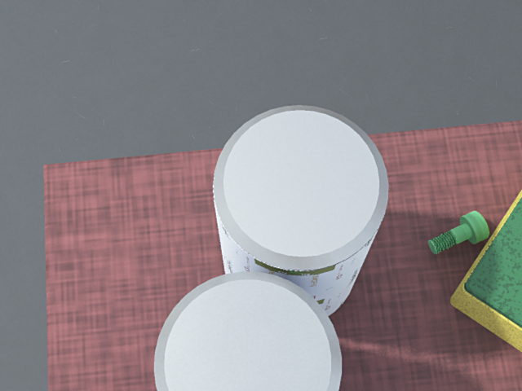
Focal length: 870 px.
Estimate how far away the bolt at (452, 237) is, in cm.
42.1
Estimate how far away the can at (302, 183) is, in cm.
33.0
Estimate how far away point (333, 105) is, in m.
1.306
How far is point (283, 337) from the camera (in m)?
0.305
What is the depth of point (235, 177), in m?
0.324
